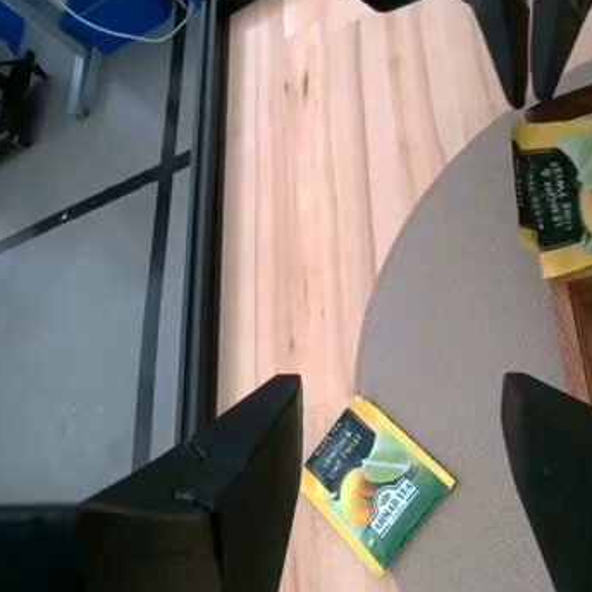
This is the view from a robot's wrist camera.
In a horizontally mirrored copy of this shot, the lemon tea packet at (582,203) sits on which side of the yellow-green packet at (376,482), left or right? Answer in JSON. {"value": "left"}
If this image were projected onto a thin translucent screen, which side of the yellow-green packet at (376,482) would the lemon tea packet at (582,203) seem to be on, left or right, to someone standing beside the projector? Answer in JSON. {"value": "right"}
